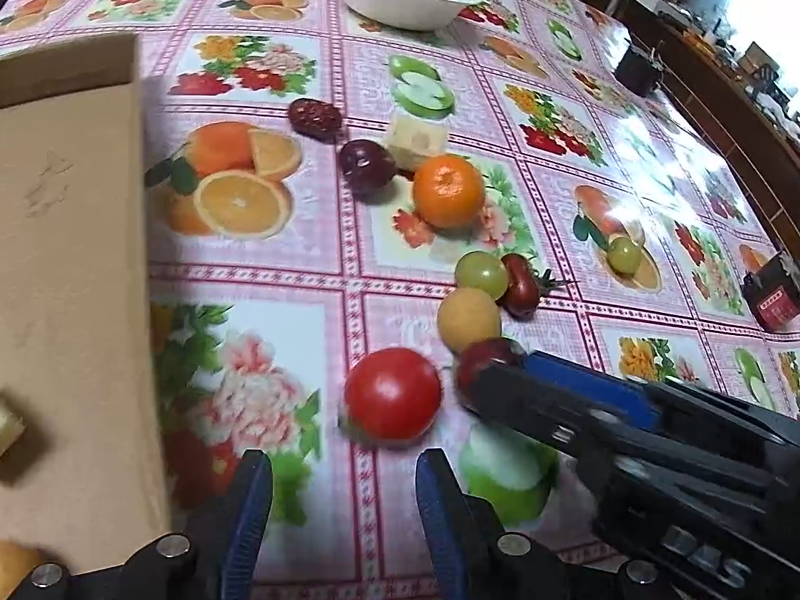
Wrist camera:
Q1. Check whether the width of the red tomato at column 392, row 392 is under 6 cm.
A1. Yes

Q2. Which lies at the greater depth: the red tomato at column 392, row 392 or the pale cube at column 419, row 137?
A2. The pale cube lies farther out.

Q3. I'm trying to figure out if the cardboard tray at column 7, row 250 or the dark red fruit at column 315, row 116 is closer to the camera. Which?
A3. Going with the cardboard tray.

